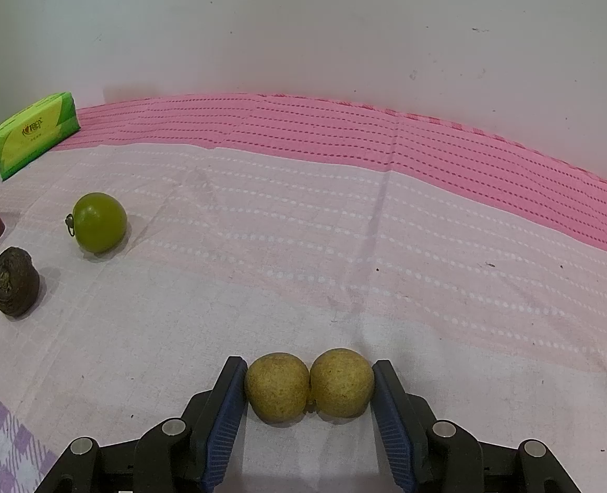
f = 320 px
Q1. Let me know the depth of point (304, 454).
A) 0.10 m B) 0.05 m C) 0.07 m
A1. A) 0.10 m

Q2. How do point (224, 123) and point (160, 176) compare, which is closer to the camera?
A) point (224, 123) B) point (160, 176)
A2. B) point (160, 176)

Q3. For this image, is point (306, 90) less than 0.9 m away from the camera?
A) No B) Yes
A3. B) Yes

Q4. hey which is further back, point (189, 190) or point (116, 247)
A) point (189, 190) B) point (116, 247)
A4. A) point (189, 190)

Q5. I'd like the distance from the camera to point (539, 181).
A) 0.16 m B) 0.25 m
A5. B) 0.25 m

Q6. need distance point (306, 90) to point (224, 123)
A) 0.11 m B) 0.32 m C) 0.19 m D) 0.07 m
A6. A) 0.11 m

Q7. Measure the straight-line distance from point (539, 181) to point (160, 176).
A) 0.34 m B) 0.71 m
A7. A) 0.34 m

